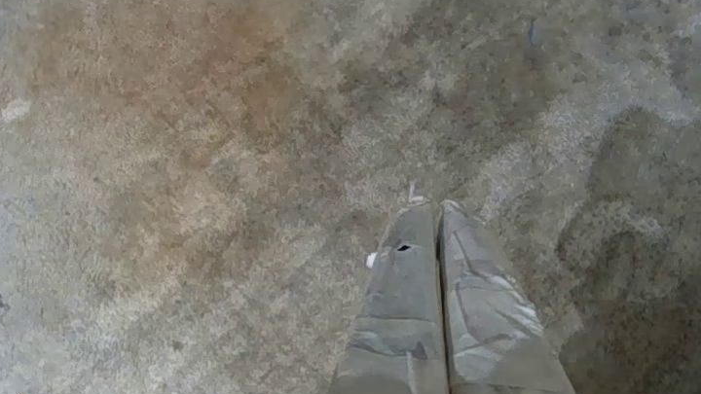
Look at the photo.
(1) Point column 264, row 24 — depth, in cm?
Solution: 56.2 cm
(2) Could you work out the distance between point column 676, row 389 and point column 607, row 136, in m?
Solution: 0.231 m
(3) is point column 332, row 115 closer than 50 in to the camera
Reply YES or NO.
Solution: YES
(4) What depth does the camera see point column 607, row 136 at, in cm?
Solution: 54.0 cm
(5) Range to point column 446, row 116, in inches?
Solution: 21.6 in
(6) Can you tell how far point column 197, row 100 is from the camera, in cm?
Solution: 56.4 cm
